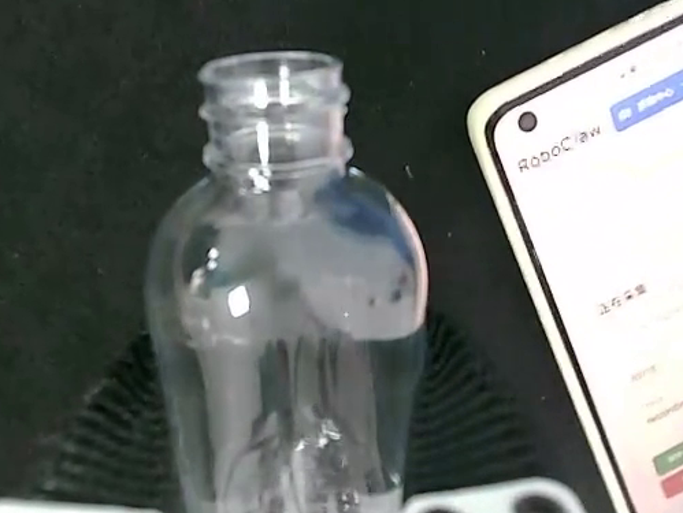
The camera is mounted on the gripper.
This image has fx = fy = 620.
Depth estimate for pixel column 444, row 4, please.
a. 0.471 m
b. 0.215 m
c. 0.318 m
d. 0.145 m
d
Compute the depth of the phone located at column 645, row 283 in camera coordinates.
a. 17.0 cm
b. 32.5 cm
a
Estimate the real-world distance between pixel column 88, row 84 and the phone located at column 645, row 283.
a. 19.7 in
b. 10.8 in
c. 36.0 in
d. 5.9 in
d
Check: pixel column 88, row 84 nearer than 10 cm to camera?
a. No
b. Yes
a
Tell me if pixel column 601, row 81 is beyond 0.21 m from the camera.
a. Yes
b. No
b
